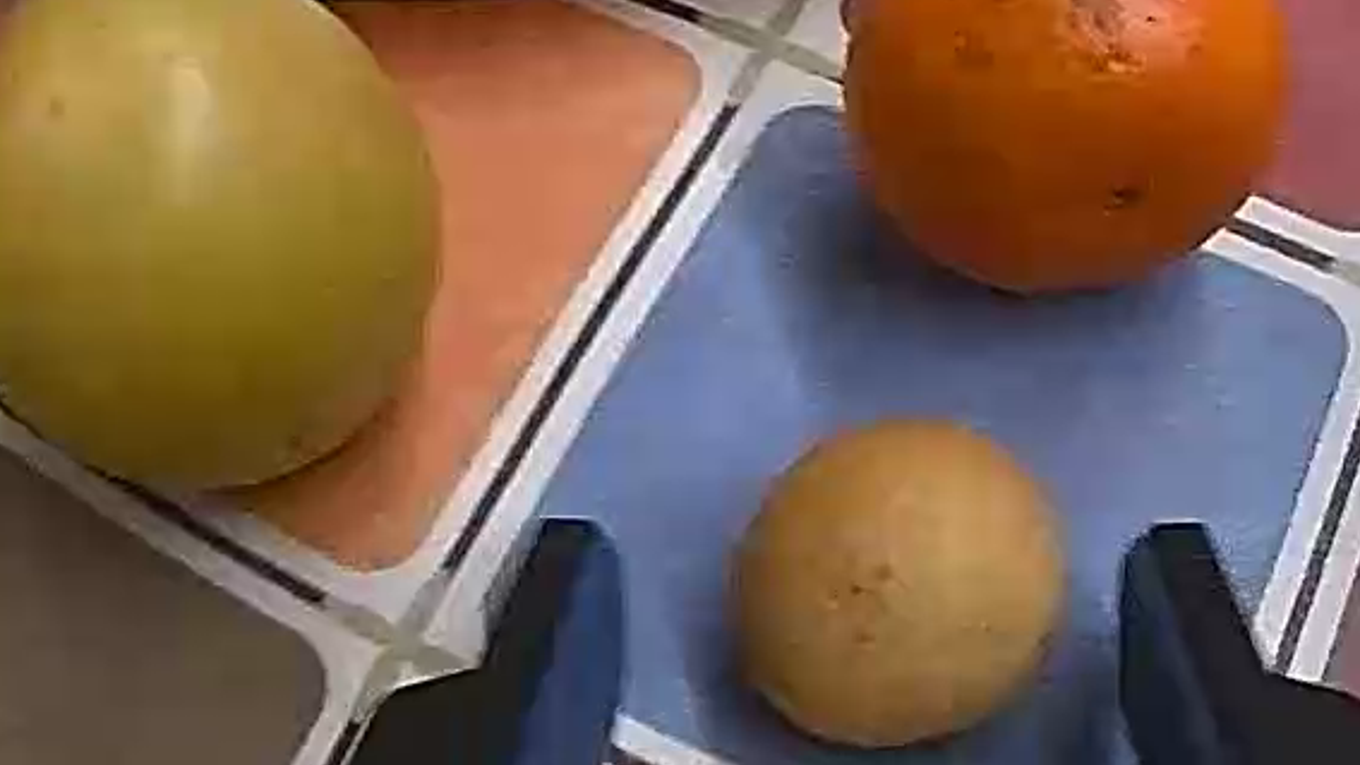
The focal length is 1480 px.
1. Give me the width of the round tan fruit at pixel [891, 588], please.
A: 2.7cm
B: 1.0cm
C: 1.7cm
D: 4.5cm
A
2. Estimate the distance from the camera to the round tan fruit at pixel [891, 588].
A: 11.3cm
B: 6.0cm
A
